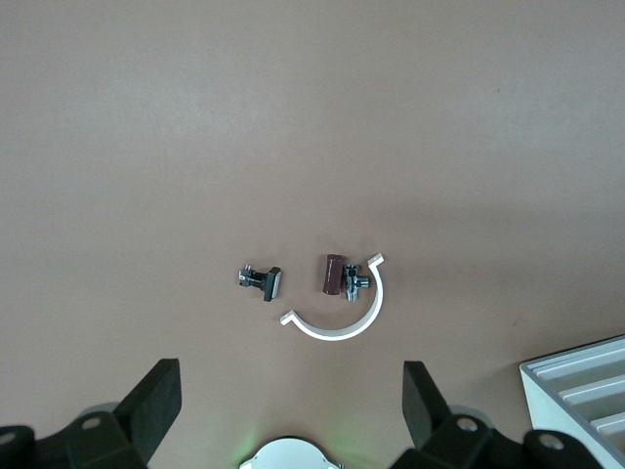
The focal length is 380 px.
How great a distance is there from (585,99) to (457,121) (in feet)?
0.641

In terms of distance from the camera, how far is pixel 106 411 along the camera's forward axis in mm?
111

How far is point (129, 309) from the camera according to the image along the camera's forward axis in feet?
2.105

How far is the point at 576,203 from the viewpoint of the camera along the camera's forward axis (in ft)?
1.983

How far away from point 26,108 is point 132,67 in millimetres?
176

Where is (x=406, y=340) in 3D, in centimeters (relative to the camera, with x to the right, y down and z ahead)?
(15.8, 17.6, 65.5)

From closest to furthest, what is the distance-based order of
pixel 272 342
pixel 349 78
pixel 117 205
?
pixel 349 78 → pixel 117 205 → pixel 272 342

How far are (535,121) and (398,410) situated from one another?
1.767ft

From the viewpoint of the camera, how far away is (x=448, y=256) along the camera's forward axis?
0.623 m

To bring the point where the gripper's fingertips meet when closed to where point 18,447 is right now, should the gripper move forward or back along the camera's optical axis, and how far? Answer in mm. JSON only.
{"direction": "back", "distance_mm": 71}

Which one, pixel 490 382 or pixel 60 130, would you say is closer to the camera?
pixel 60 130

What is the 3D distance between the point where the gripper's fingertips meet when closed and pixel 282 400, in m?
0.566

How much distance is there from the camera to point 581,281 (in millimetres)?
634

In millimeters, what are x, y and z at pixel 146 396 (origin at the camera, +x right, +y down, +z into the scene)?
(-54, 50, 121)

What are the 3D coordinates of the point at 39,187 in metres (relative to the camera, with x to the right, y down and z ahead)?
(-0.438, -0.082, 0.595)

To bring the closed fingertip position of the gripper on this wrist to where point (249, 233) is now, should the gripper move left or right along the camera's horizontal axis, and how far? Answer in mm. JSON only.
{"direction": "left", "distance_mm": 96}

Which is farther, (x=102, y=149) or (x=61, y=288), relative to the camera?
(x=61, y=288)

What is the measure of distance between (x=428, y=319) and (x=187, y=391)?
44.5 cm

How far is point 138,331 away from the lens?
2.135 ft

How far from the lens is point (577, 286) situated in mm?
636

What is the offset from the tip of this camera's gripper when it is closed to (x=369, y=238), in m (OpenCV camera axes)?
(0.098, -0.062, 0.452)

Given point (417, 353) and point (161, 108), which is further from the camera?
point (417, 353)

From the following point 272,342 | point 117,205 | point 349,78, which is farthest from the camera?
point 272,342

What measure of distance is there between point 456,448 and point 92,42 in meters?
0.673

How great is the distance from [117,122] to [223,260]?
265 millimetres

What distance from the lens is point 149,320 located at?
2.120 ft

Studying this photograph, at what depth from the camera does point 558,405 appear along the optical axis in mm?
549
